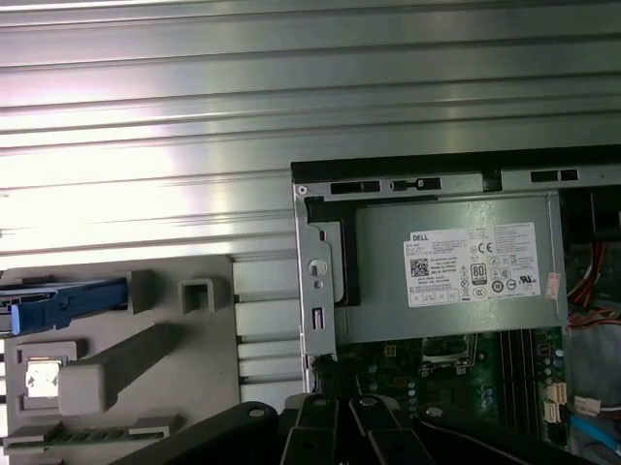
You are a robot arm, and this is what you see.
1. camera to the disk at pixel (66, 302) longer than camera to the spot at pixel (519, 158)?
yep
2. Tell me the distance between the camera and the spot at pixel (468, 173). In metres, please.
0.208 m
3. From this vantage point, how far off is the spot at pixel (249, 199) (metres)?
0.371 m
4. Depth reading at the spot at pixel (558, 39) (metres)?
0.383 m
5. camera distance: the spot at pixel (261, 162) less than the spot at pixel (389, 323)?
nope
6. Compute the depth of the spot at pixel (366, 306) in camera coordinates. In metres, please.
0.215 m
